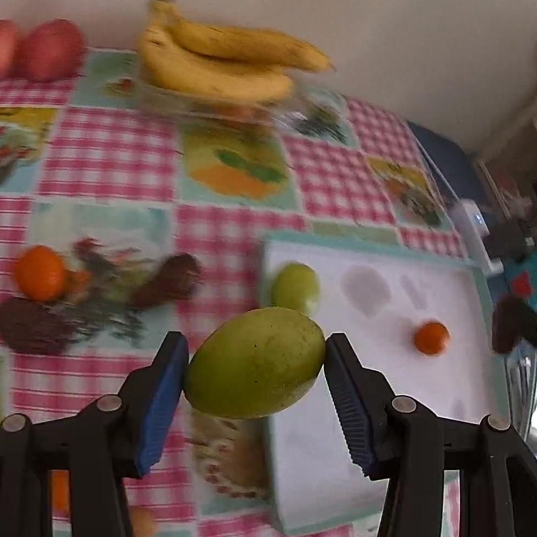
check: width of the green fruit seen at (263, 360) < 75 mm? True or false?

true

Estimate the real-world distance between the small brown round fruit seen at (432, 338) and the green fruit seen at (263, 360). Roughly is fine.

around 10 in

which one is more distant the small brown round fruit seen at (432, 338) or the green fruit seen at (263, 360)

the small brown round fruit

